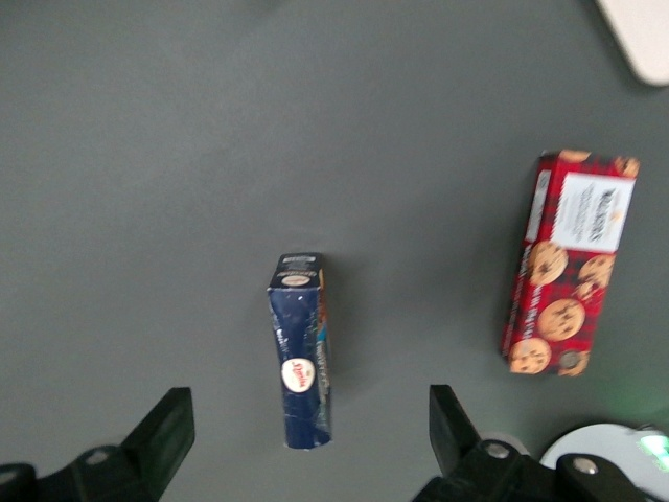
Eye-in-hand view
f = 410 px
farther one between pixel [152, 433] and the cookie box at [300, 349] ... cookie box at [300, 349]
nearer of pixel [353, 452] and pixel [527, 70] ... pixel [527, 70]
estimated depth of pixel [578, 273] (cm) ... 39.6
